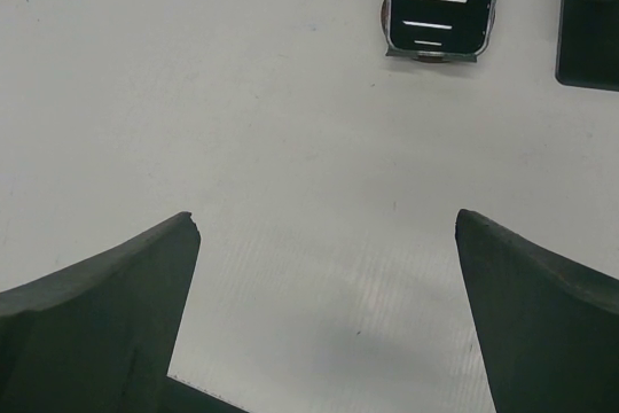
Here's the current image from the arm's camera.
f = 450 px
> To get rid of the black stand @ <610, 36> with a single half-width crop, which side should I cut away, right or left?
right
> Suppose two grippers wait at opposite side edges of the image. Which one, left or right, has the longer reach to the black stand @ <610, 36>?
left
